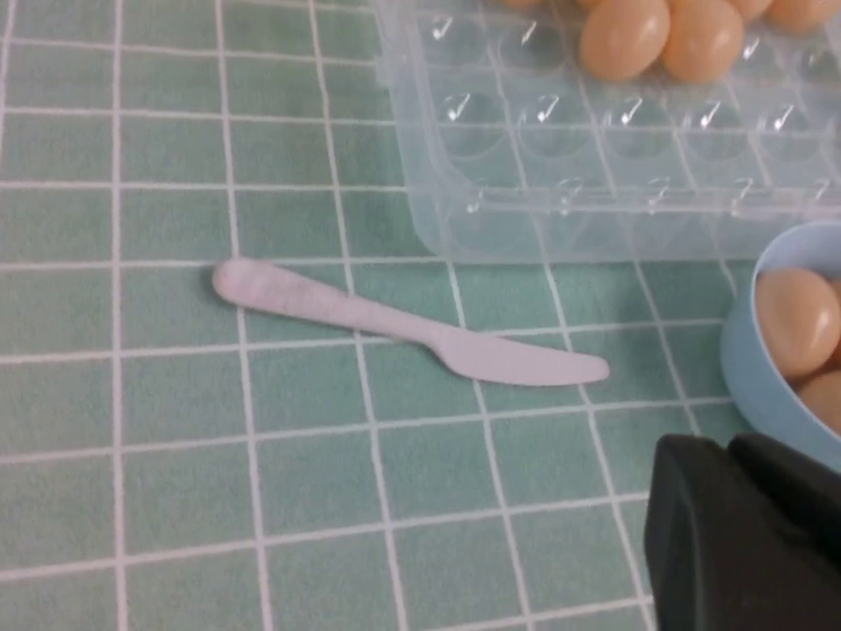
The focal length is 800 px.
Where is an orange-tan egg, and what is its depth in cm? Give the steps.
Location: (707, 29)
Opposite edges: (668, 42), (741, 42)
Apparent size = 741 - 668 = 73 px
Real size ≈ 3.7 cm
Distance = focal length × real size / apparent size = 800 × 3.7 / 73 = 40.5 cm
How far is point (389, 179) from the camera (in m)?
0.38
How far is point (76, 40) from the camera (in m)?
0.38
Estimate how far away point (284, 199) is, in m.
0.36
